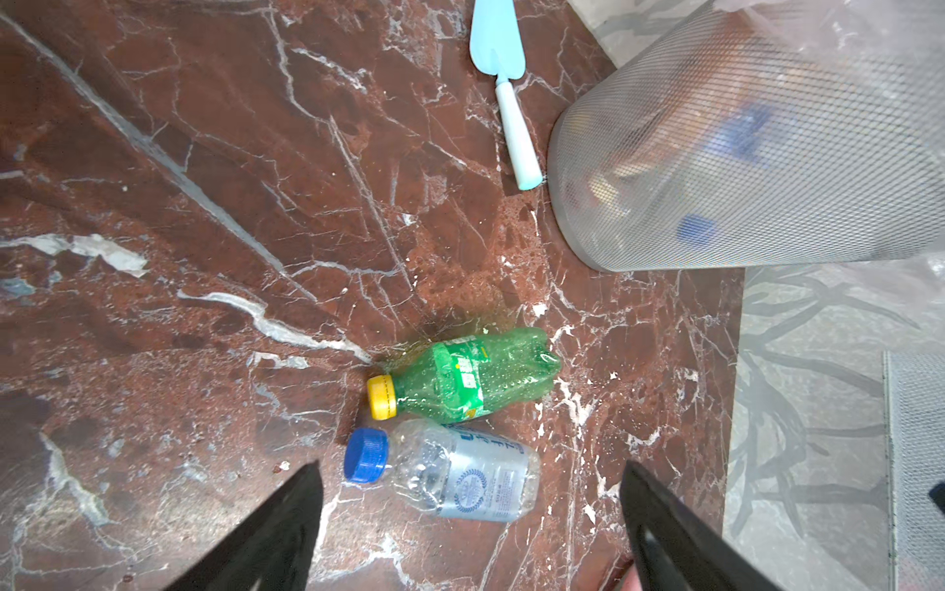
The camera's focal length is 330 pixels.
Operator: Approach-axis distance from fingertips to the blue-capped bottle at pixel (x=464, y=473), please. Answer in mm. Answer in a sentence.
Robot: For the fingertips to be even with the blue-capped bottle at pixel (x=464, y=473), the arm must advance 101 mm.
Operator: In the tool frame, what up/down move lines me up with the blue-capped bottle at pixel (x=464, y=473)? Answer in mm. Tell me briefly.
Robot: Go 130 mm down.
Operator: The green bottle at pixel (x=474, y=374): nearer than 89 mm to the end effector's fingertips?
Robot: No
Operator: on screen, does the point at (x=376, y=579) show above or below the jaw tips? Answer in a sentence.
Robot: The point at (x=376, y=579) appears below the jaw tips in the frame.
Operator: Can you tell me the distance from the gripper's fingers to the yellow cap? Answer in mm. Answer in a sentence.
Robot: The gap from the gripper tips to the yellow cap is around 158 mm.
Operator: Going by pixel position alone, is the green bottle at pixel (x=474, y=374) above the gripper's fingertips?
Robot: Yes.
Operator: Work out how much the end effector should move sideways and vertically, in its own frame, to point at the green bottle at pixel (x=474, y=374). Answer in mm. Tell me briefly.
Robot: The gripper should go 5 mm right and 76 mm down.
